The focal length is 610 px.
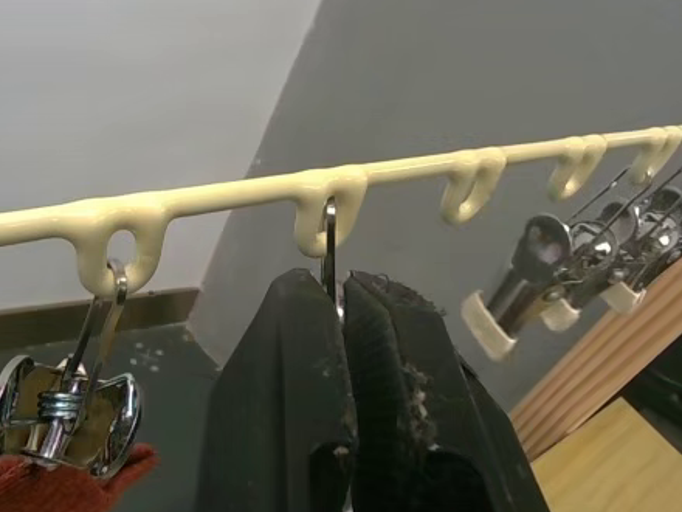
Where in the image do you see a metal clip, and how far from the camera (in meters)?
[330, 238], 0.112 meters

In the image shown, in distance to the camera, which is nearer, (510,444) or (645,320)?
(510,444)

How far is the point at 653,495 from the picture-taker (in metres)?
0.428

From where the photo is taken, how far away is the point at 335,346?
0.075 meters

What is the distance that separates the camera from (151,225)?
3.91 inches

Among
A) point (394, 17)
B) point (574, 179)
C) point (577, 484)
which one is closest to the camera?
point (574, 179)

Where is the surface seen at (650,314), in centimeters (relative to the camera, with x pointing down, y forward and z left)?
(4.4, 48.1, -23.3)

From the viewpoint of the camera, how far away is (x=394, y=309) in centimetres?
8.2

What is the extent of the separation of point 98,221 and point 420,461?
0.202 feet

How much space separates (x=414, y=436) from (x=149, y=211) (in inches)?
2.27

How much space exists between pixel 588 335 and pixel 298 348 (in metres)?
0.493

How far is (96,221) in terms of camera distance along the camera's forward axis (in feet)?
0.307

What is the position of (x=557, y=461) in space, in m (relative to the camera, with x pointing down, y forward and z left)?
(0.138, 0.423, -0.145)

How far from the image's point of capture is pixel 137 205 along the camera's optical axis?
0.097m

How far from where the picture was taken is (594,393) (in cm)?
51.9

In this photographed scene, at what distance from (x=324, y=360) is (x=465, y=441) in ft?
0.059

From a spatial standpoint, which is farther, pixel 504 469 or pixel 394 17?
pixel 394 17

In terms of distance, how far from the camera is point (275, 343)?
0.247 feet
